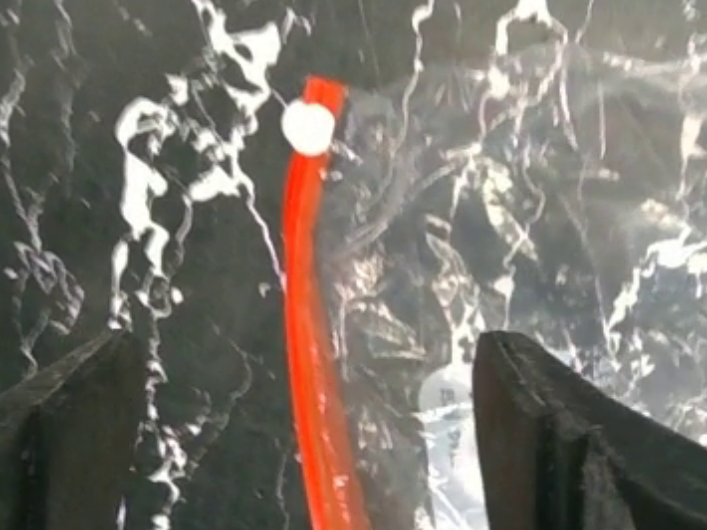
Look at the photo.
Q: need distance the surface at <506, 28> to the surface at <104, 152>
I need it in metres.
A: about 0.157 m
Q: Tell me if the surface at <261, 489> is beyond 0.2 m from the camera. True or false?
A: true
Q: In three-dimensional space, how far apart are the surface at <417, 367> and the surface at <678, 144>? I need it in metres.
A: about 0.116 m
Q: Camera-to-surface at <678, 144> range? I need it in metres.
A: about 0.282 m
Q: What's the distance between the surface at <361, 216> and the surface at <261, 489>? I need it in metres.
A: about 0.110 m
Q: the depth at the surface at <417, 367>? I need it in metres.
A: about 0.309 m
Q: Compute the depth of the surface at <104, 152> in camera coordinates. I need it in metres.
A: about 0.330 m
